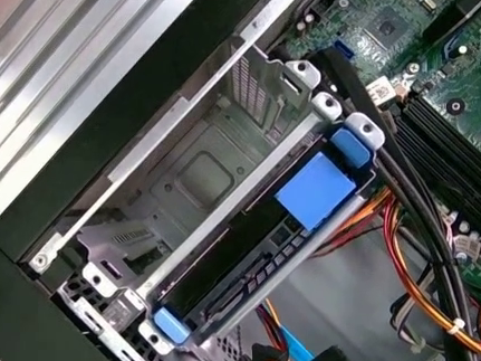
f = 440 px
Input: Jaw opening for the small square chip seen at (x=387, y=28)?
Output: 0.023 metres.
